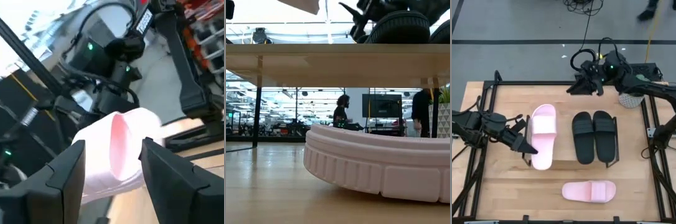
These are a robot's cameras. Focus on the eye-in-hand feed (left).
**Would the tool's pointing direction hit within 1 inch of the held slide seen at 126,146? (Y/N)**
N.

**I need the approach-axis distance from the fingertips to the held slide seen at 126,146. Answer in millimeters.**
Around 109 millimeters to go.

